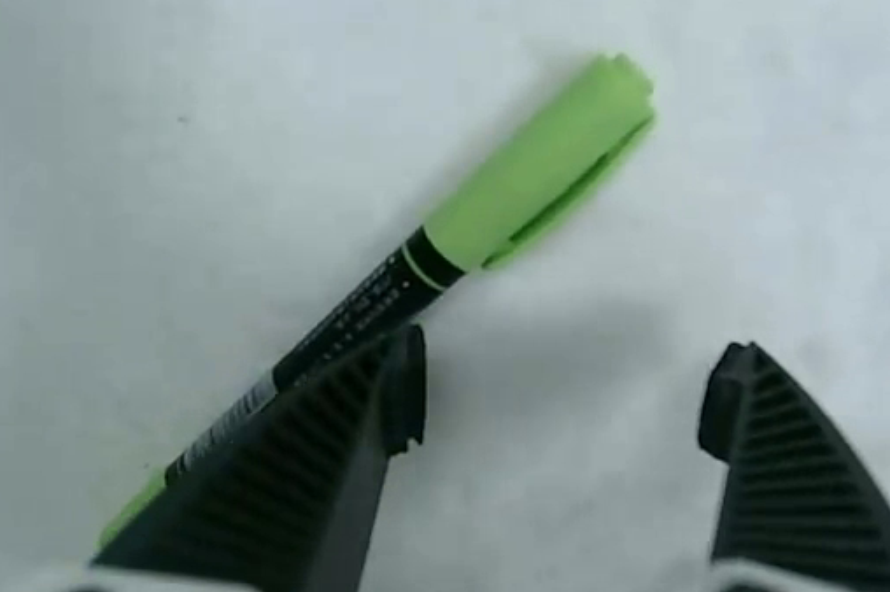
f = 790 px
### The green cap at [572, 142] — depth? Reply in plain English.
0.125 metres, roughly.

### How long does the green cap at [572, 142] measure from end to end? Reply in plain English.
Roughly 0.044 metres at its longest.

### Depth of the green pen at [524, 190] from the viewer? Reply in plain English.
Around 0.128 metres.

